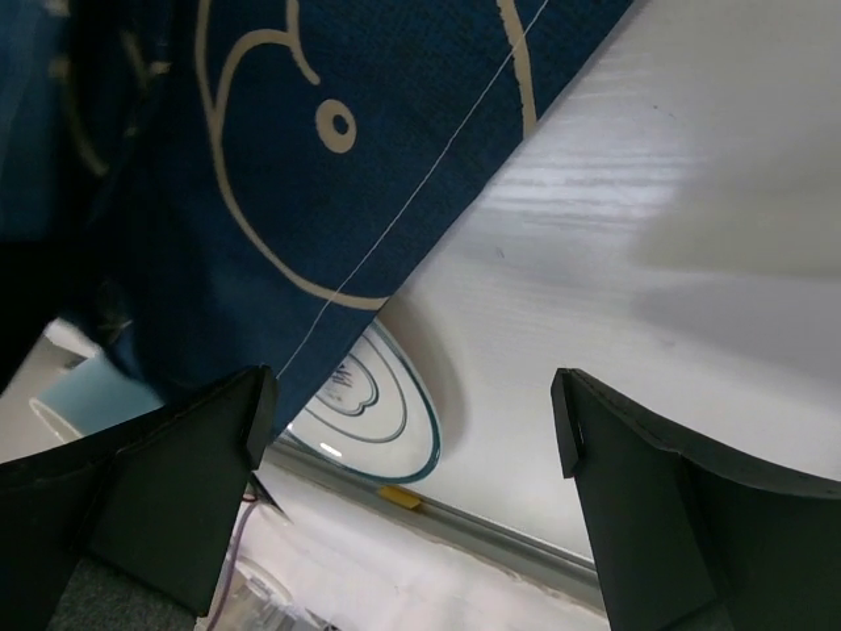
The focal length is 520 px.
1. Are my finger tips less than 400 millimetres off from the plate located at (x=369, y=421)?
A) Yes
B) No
A)
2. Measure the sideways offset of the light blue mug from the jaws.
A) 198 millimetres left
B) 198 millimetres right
A)
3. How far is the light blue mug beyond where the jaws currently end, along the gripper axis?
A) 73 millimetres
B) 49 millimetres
A)
